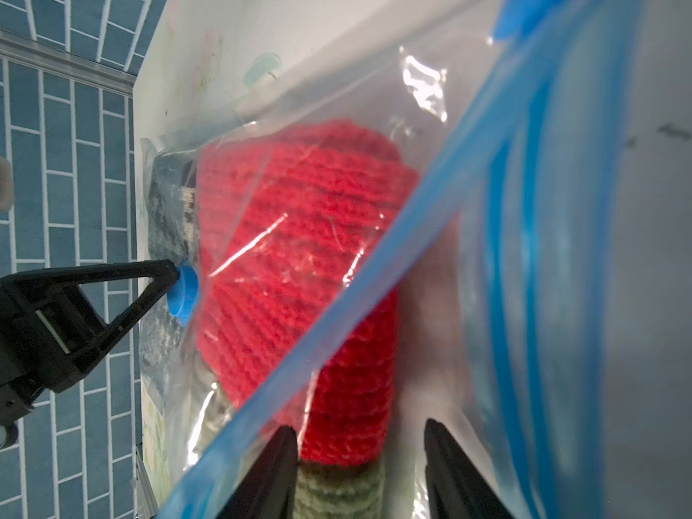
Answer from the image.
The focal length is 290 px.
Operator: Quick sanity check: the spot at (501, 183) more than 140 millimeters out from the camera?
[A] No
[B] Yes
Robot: A
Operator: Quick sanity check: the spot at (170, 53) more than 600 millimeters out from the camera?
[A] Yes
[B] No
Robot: B
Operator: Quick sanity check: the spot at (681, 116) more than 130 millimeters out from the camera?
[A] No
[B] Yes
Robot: A
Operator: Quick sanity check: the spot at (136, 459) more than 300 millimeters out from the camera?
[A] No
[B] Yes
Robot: B
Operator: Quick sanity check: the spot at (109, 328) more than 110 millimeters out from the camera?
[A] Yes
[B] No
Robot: A
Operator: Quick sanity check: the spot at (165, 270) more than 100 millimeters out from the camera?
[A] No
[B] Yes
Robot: B
